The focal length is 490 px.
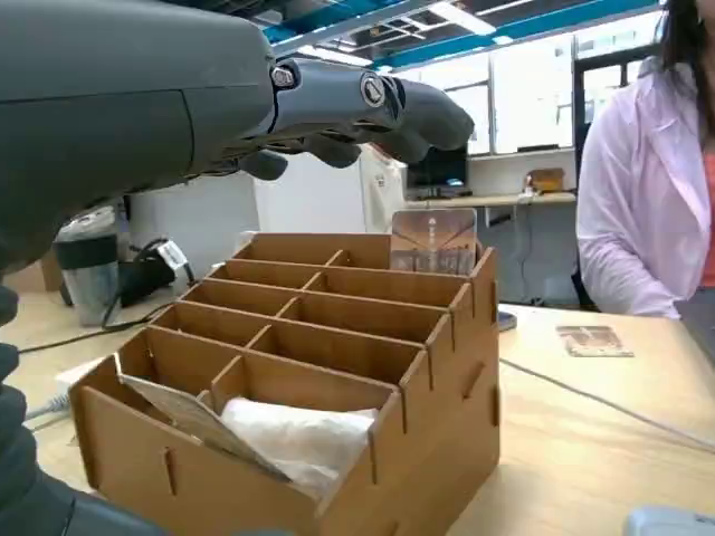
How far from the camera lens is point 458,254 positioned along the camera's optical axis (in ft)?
0.892

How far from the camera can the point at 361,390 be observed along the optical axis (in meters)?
0.211

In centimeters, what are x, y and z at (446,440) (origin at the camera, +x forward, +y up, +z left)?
(23.3, -8.3, -4.2)

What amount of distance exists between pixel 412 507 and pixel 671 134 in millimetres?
792

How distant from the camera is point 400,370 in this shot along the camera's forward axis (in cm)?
22.7

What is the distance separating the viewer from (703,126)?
76.9cm

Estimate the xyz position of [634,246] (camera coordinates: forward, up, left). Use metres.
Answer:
(0.813, 0.036, -0.452)

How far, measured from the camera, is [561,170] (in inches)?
112.87

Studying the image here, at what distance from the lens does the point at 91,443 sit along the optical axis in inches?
11.36

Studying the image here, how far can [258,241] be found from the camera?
371mm

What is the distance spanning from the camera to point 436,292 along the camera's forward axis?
0.851ft

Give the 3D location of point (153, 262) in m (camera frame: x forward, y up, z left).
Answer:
(0.797, 0.008, 0.341)

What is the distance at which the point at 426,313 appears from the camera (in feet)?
0.786
